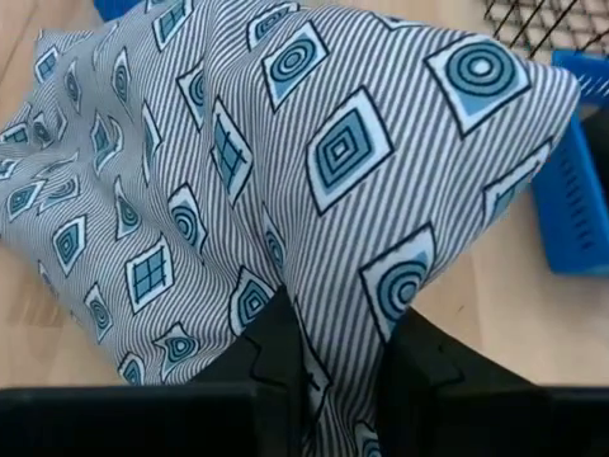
distance from camera to the surface at column 478, row 122?

72 millimetres.

Of the surface at column 123, row 128 and the surface at column 363, row 66, which sits deeper in the scene?

The surface at column 123, row 128.

Is it more than 50 millimetres from the camera to the surface at column 250, row 202? Return a boolean.

True

Compared with the surface at column 156, row 314, is the surface at column 401, row 128 closer to the camera? Return a boolean.

True

Where along the depth axis is the surface at column 480, row 326, counting from the camera?

254 millimetres.

Distance from the surface at column 123, row 128 to the surface at column 250, row 202?

72 millimetres.

how far is the surface at column 363, row 66 from the surface at column 401, row 128 in real life

15 millimetres.

